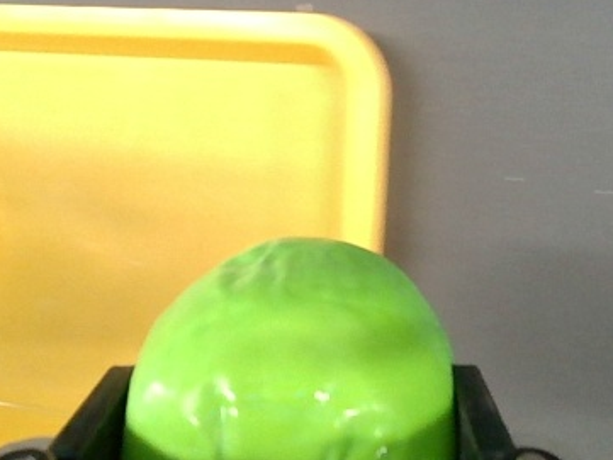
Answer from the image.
So how far away from us is the spot at pixel <323, 311> in this picture (cm)?
14
I'm wondering how far the spot at pixel <323, 311> is from the spot at pixel <486, 119>. Answer in cm.
20
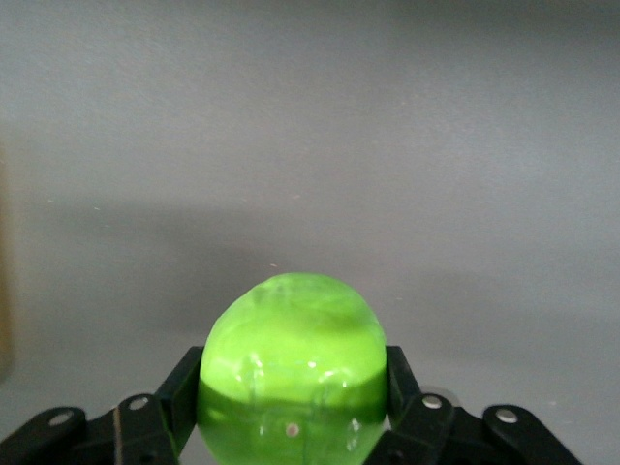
So how far away from us is the spot at pixel <550, 317> in this picture (cm)?
33
I'm wondering how far the spot at pixel <173, 121> is from the spot at pixel <550, 317>. Answer in cm.
37
